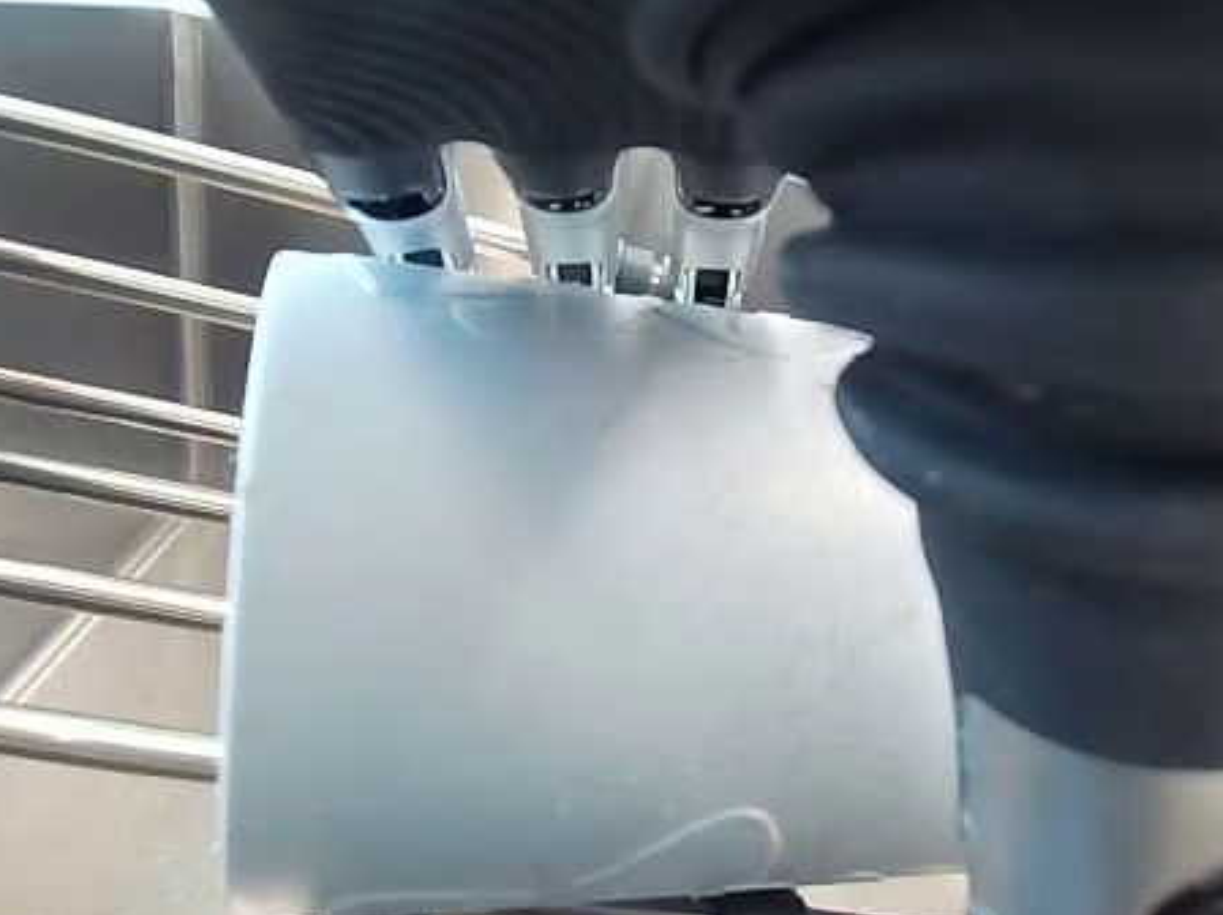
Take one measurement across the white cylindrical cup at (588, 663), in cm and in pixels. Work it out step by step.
Real span ≈ 6.9 cm
Opposite edges: (588, 295), (588, 900)
Apparent span = 900 - 295 = 605 px
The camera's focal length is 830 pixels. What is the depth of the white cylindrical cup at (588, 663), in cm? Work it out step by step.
Distance from the camera = focal length · real span / apparent span = 830 · 6.9 / 605 = 9.5 cm
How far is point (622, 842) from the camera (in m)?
0.093
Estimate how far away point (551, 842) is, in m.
0.092
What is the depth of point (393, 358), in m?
0.092
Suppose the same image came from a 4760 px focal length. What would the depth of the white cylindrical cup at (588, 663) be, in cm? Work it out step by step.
Distance from the camera = focal length · real span / apparent span = 4760 · 6.9 / 605 = 54.3 cm
